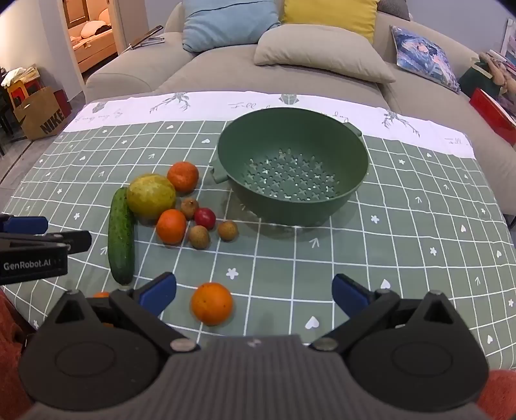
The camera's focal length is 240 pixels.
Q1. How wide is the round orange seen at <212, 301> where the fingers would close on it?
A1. 4.2 centimeters

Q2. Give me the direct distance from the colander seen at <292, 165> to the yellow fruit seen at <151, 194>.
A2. 22.5 centimeters

